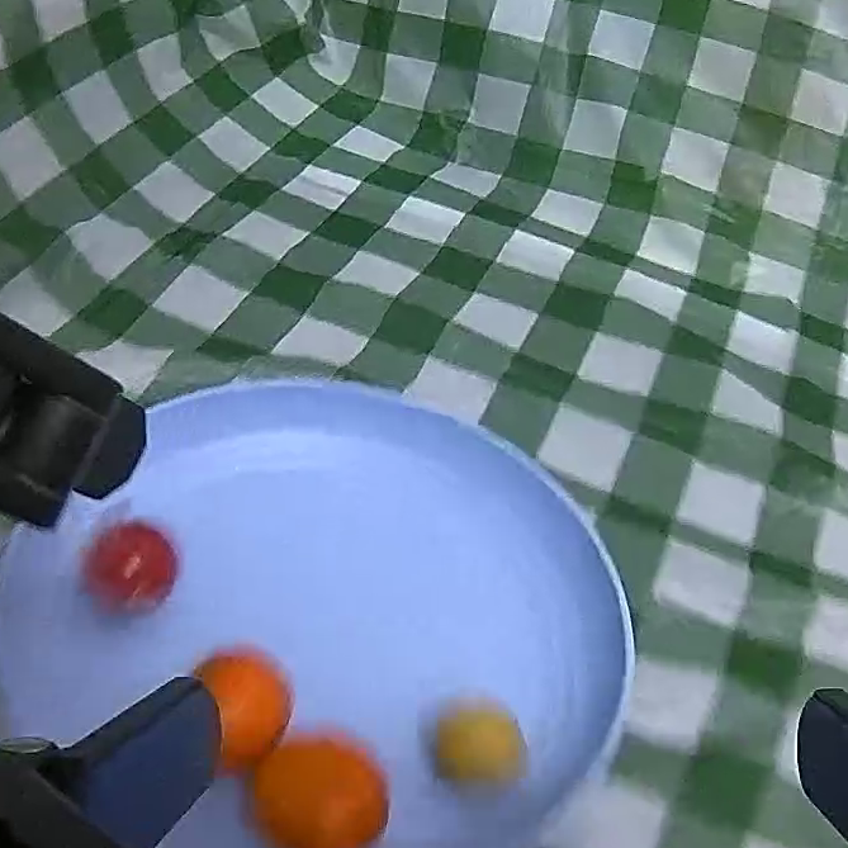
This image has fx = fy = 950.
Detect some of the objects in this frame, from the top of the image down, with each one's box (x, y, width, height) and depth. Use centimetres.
red ball: [82, 520, 97, 92], 27.9 cm
orange ball: [194, 649, 99, 124], 24.8 cm
yellow ball: [431, 702, 96, 85], 26.6 cm

